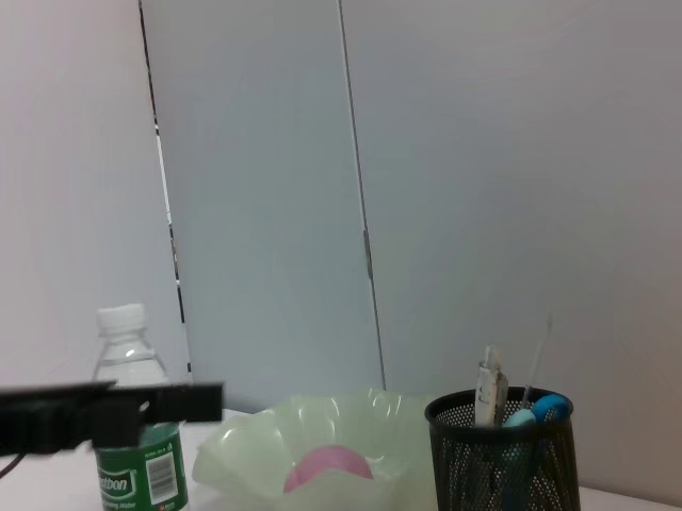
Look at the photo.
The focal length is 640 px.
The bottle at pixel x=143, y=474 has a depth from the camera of 448 millimetres.
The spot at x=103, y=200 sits 857 millimetres from the camera.
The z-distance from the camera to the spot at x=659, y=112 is 418 millimetres.
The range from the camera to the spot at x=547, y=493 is 340 millimetres.
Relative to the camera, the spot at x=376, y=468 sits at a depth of 564 millimetres.
